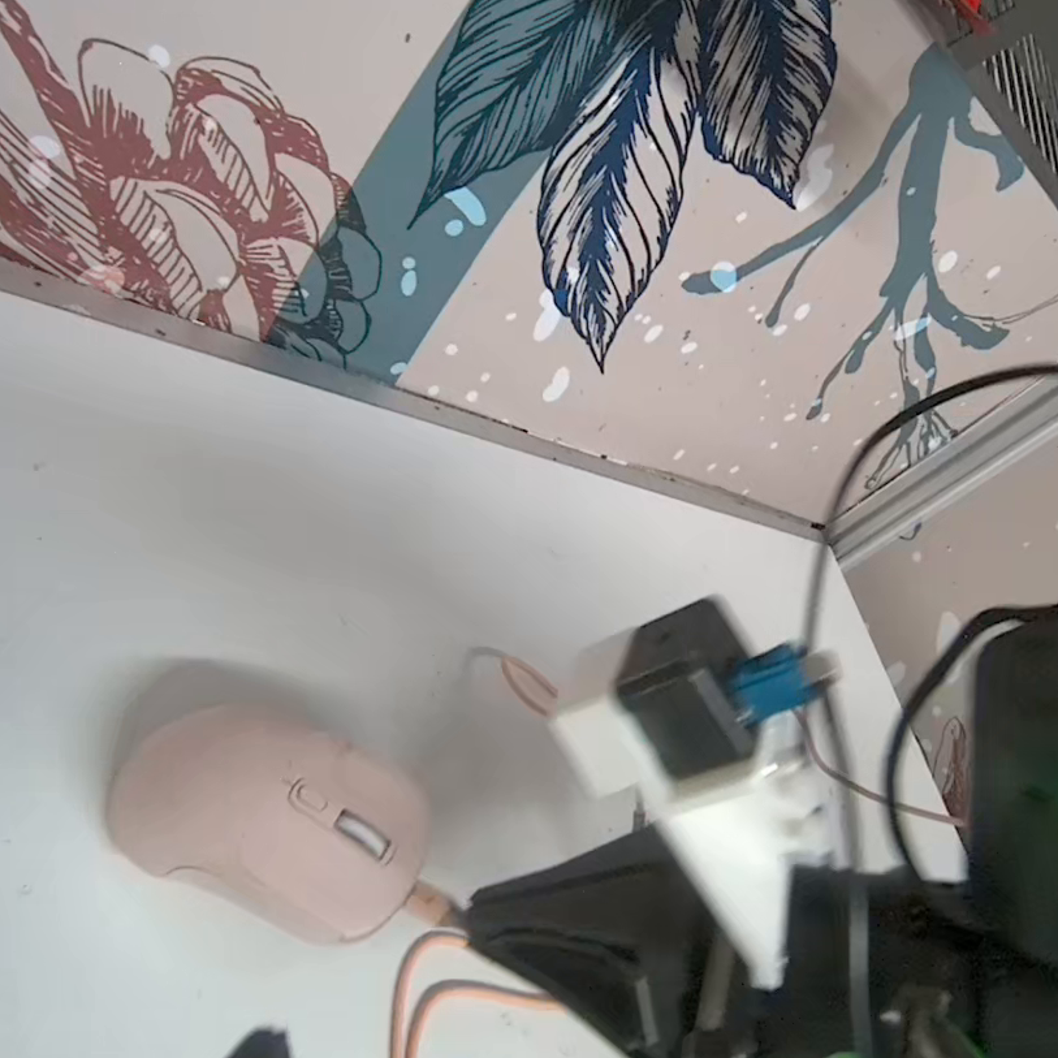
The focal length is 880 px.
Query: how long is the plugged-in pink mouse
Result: 0.103 m.
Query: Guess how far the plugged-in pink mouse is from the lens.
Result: 0.274 m.
